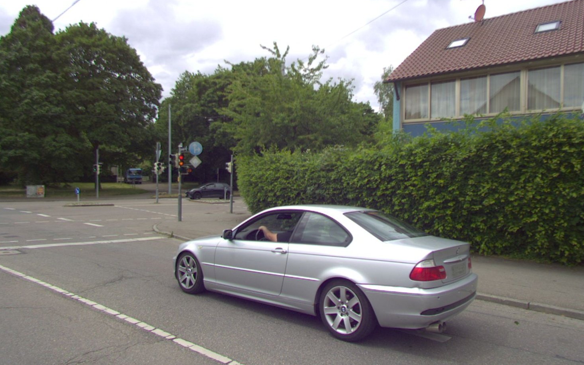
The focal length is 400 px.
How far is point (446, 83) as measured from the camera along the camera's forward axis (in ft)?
51.8

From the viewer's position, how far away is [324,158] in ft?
39.7

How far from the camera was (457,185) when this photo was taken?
896 cm

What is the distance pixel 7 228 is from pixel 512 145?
46.9 ft

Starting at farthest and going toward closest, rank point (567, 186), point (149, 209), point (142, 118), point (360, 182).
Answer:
point (142, 118) → point (149, 209) → point (360, 182) → point (567, 186)

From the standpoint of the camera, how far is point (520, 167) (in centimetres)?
805

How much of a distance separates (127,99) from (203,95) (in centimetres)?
771

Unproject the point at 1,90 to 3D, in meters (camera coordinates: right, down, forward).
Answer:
(-25.62, -7.85, 34.67)

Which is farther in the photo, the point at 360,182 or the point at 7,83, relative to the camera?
the point at 7,83

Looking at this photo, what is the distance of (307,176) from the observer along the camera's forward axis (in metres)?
12.7

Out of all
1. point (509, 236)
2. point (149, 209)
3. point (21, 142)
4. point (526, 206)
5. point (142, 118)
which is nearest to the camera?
point (526, 206)

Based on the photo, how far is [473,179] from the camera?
28.3 feet

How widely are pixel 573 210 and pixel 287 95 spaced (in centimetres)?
1385

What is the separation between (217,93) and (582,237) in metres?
36.5

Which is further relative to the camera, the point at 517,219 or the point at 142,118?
the point at 142,118

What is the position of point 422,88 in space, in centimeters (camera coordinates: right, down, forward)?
(533, -376, 1632)

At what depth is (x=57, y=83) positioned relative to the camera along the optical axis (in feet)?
120

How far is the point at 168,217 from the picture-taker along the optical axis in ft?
61.4

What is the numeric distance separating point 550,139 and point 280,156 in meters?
8.57

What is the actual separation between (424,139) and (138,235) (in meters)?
8.56

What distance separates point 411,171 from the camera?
9805 mm

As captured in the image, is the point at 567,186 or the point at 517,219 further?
the point at 517,219

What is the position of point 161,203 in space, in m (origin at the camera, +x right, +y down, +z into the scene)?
(-9.20, 1.39, 27.92)
